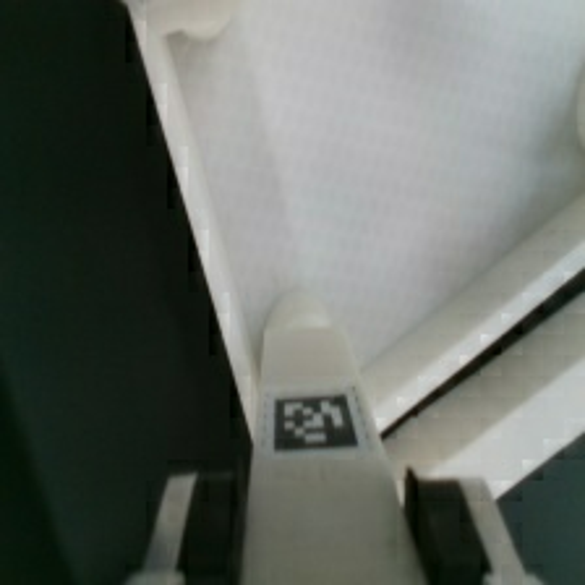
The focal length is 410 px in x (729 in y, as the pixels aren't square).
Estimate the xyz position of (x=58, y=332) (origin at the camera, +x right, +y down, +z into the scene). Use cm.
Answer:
(-10.6, 1.1, 18.4)

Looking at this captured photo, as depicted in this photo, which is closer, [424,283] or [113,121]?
[113,121]

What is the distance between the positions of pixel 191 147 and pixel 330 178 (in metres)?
0.062

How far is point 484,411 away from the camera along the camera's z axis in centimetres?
19.2

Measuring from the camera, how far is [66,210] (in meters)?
0.179

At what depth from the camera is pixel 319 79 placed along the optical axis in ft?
0.604

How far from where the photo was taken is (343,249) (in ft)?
0.641

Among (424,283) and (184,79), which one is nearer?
(184,79)

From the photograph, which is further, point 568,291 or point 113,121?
point 568,291

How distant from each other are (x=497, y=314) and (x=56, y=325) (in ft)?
0.654

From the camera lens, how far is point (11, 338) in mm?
182

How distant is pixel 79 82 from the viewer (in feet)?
0.568

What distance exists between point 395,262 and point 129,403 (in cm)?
13.1

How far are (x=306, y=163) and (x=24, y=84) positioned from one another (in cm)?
11.9

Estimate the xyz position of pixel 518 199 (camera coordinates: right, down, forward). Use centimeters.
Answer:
(10.9, -2.4, 20.3)

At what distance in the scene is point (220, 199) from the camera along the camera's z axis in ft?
0.608

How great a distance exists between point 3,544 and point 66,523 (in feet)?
0.097

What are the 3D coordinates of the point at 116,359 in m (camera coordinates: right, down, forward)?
(-0.082, 0.018, 0.189)

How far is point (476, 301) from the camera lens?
0.199 meters

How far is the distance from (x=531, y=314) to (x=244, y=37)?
160 mm

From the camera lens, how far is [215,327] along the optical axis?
19.4 cm
